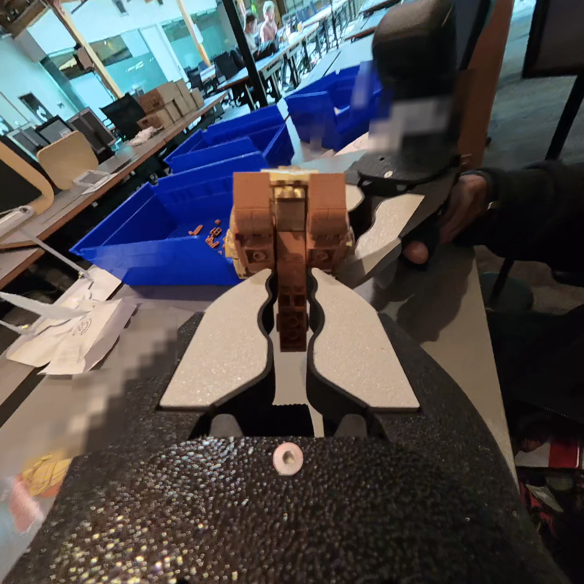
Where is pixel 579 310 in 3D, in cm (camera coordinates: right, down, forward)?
(31.2, 2.0, 26.6)

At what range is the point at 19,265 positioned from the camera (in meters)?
1.218

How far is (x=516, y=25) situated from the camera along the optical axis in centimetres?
305.1

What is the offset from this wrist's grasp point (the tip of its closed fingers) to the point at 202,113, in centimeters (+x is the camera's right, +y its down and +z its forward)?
(-88.7, -176.1, 229.4)

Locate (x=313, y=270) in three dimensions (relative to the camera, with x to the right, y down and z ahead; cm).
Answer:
(1.1, -1.1, 12.1)

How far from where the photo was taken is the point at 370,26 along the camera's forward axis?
226.6 cm

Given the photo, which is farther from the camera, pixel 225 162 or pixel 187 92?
pixel 187 92

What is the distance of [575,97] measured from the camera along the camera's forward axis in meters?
0.553

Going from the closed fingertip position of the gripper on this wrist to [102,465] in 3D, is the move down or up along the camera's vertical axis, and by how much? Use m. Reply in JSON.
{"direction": "down", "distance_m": 0.047}

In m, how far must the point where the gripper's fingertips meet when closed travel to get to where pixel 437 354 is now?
0.160

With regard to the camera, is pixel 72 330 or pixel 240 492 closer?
pixel 240 492

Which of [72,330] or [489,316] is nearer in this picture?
[489,316]

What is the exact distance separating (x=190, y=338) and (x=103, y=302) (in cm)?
41.9

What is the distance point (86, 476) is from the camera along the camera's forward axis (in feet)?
0.162

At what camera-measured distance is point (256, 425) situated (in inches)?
8.76

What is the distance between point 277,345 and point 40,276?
189.7cm

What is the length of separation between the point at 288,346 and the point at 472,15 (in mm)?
237

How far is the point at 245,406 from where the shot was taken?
0.069 metres

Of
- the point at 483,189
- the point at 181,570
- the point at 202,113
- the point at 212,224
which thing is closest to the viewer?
the point at 181,570

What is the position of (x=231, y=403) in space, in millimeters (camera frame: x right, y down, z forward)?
(-16, 29, 65)

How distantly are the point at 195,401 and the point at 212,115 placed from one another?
342.2 centimetres

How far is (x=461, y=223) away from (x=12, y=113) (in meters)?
7.195

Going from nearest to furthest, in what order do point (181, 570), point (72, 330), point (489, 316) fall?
point (181, 570), point (489, 316), point (72, 330)

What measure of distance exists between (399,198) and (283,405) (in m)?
0.201

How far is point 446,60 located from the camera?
0.472 ft

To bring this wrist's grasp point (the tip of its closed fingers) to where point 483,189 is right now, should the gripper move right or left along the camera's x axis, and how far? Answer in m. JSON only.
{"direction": "right", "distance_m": 0.174}

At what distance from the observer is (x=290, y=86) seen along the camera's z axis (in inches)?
168.47
